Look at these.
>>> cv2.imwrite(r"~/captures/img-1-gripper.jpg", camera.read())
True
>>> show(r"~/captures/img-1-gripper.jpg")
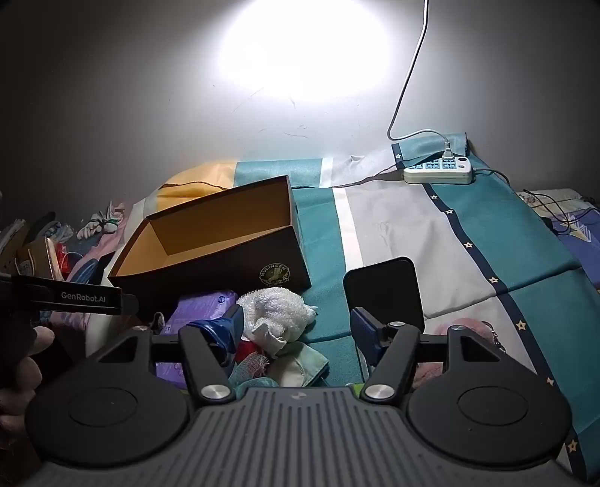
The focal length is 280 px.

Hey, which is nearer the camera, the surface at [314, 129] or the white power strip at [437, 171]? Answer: the white power strip at [437, 171]
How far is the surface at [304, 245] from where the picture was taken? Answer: 51.5 cm
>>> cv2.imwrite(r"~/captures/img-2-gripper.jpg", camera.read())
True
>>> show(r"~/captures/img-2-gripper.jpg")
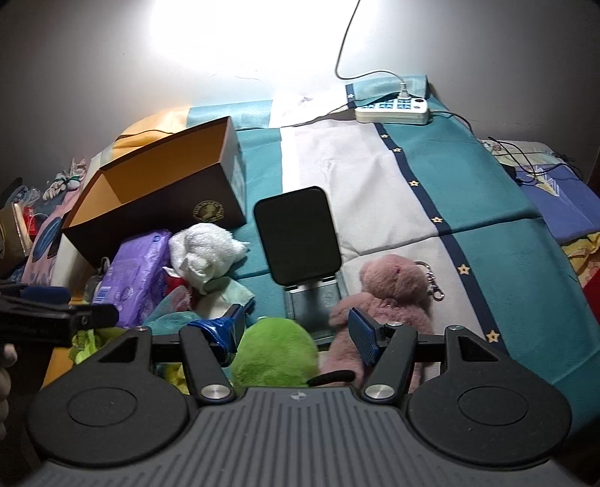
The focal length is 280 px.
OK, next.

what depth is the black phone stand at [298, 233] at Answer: 25.6 cm
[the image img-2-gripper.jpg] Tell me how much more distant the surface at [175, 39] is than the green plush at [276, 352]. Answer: 32.5 cm
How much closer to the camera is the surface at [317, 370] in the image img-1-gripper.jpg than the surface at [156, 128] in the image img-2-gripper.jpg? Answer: 34.9 cm
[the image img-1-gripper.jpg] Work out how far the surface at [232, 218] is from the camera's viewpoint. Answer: 56.5 cm
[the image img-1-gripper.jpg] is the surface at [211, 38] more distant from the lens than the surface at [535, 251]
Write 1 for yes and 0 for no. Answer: 1
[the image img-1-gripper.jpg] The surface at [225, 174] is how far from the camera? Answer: 73.5 cm
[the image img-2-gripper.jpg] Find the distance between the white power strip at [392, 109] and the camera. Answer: 54.4 cm
